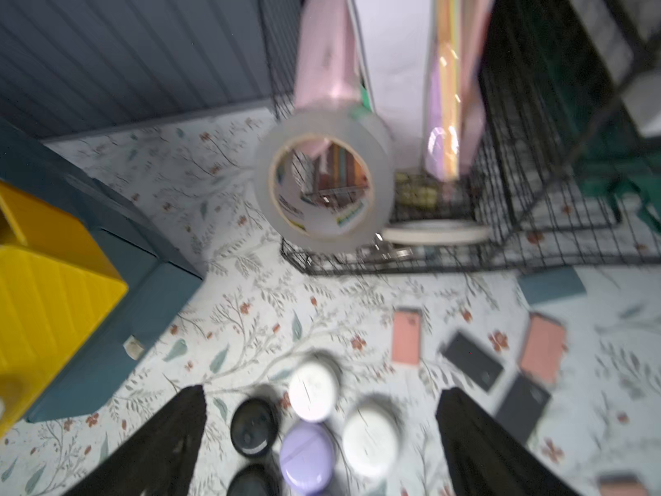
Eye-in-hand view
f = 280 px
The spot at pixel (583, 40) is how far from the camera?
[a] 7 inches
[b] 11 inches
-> a
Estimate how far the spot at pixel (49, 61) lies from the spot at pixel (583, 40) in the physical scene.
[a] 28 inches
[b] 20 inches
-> a
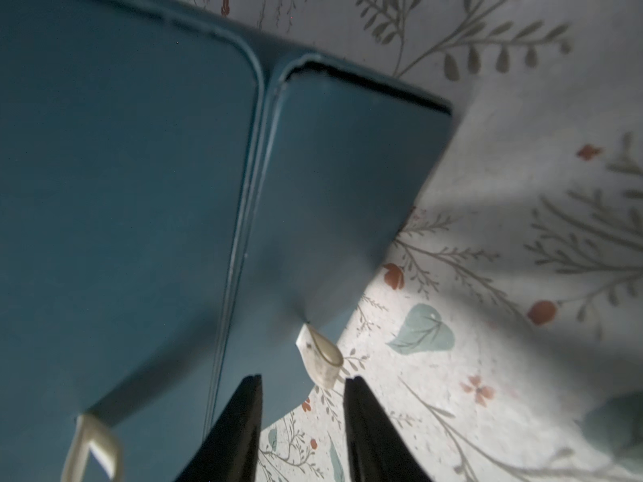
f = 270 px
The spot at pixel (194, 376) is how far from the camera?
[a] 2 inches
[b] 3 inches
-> b
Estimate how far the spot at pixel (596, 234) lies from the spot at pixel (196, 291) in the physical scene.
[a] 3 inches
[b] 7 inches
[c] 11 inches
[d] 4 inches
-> d
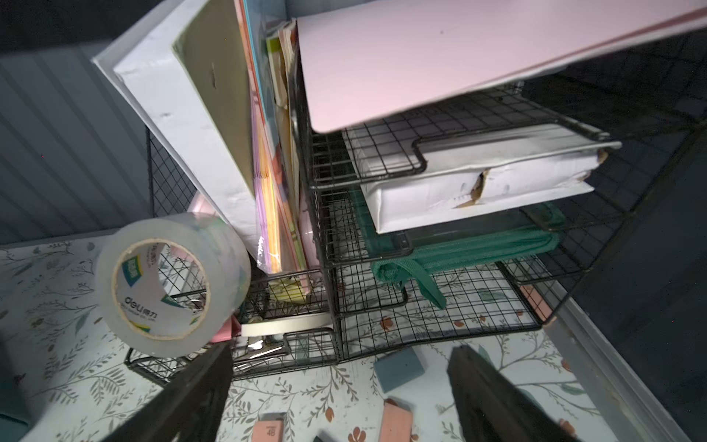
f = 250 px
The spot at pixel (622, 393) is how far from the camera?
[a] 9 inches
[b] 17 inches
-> a
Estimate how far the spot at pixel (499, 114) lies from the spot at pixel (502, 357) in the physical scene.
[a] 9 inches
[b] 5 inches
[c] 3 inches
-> a
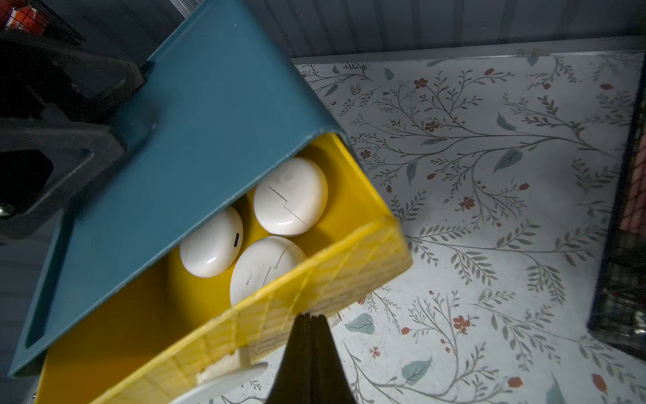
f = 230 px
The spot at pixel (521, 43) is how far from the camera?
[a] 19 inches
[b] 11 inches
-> b
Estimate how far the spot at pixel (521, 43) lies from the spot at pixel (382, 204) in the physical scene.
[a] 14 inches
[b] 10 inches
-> a
